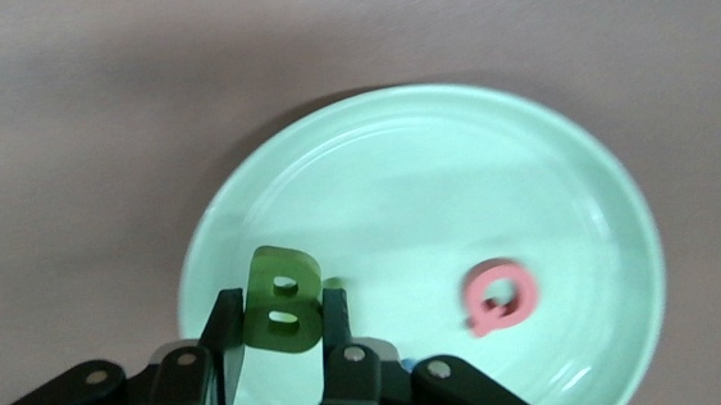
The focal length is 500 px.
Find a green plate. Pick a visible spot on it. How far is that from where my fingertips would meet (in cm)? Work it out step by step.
Where the fingertips would meet: at (281, 315), depth ≈ 16.4 cm
Green plate: at (406, 185), depth ≈ 21.4 cm
Ahead = object depth − fingertip depth = 21.4 − 16.4 = 5.0 cm
Right of the fingertips ≈ 5.1 cm
Down from the fingertips ≈ -3.8 cm
Distance = √(ahead² + right² + down²) = √(5.0² + 5.1² + (-3.8)²) = 8.1 cm
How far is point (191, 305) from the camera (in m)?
0.203
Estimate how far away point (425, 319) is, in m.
0.230
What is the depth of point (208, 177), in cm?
21.9
